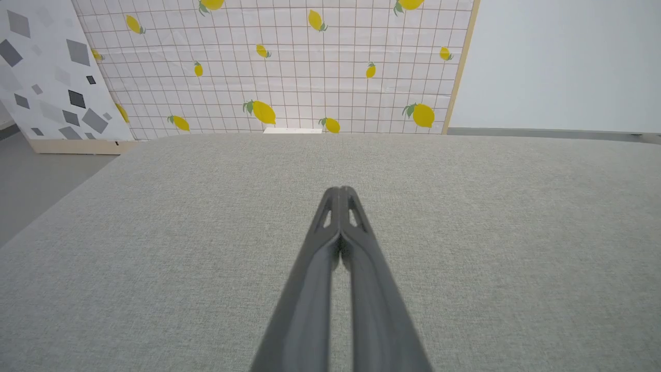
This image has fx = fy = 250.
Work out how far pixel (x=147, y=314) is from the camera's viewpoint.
18.8 centimetres.
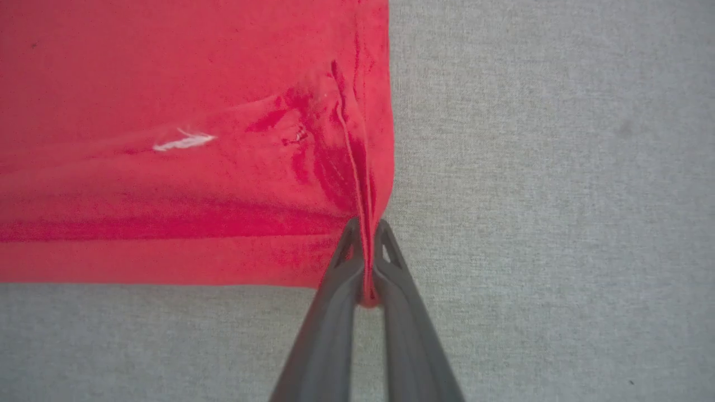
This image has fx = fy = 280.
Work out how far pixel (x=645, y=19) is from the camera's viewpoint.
17.1 centimetres.
